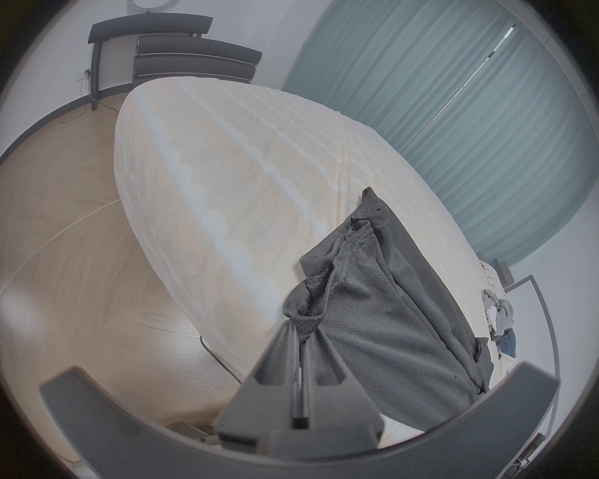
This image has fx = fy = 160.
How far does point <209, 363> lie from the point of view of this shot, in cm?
Estimated at 35.4 cm.
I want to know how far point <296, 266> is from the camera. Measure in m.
About 0.113 m from the camera.
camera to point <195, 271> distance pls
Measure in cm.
Looks like 10.4 cm.
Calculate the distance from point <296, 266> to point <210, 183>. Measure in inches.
Close to 3.7 in.
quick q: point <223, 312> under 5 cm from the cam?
no
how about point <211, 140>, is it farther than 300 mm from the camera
no
